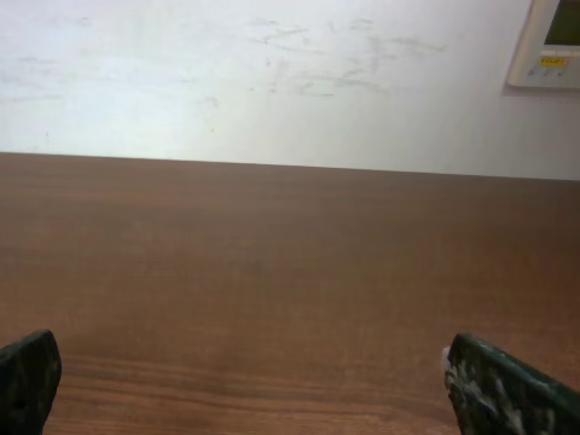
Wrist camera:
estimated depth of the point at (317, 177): 24.2 inches
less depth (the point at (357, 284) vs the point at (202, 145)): the point at (357, 284)
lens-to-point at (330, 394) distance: 11.2 inches
